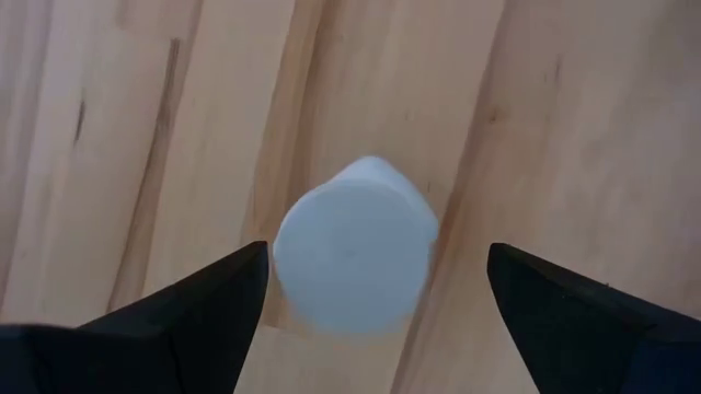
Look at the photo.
- Say how far the white-capped medicine bottle at (355, 246) is from the spot at pixel (589, 270). Answer in cm. Leave out the unit.
= 14.0
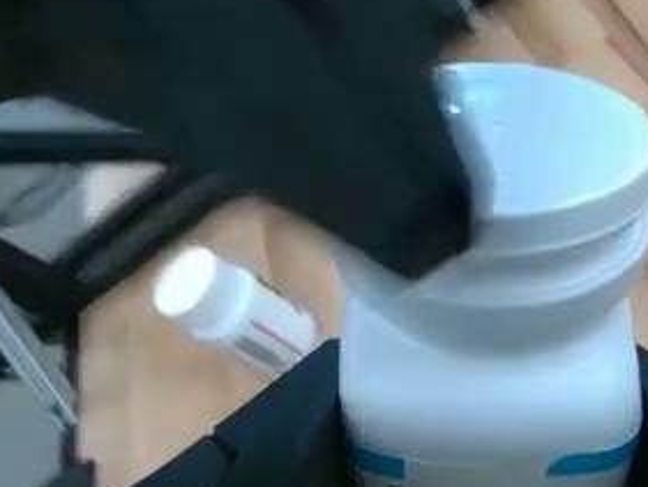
- Say how far the spot at pixel (450, 158) is from the white-capped bottle at (490, 361). Answer in cm. Leave out the unit.
= 2.3
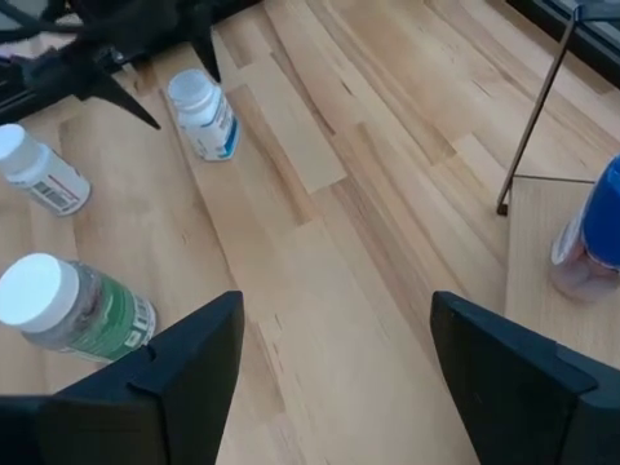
- Say how far the spot at pixel (372, 103) is from the shelf at (616, 337). Answer in cm. Leave out the unit.
= 28.9
